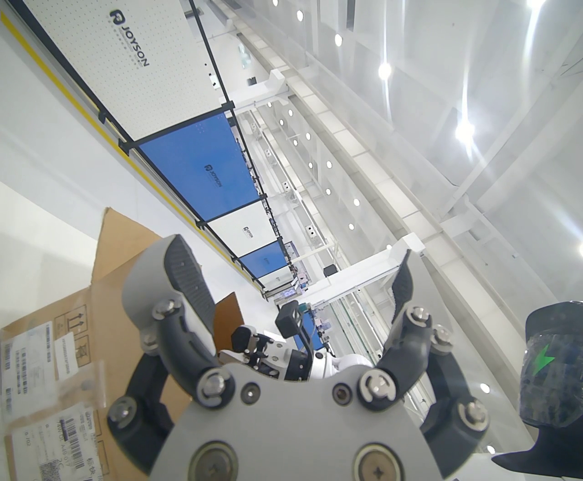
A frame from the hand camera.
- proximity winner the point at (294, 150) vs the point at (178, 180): The point at (178, 180)
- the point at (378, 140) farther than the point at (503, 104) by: 270 cm
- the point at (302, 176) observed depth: 834 cm
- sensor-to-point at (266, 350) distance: 38 cm
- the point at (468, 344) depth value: 499 cm
